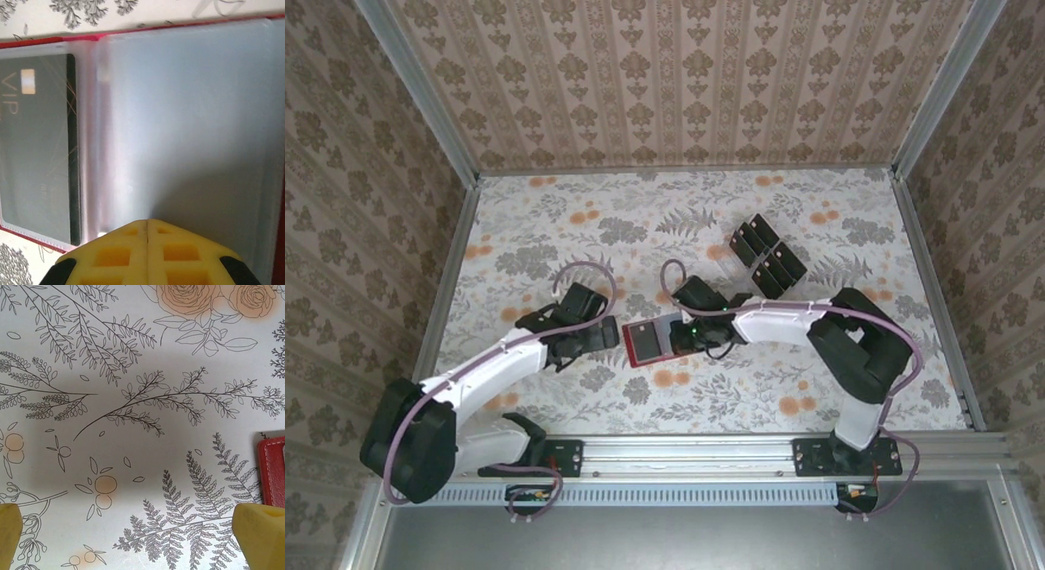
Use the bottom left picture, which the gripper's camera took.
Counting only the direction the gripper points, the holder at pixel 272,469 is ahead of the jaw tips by 4 centimetres.
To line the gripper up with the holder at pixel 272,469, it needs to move 8 centimetres right.
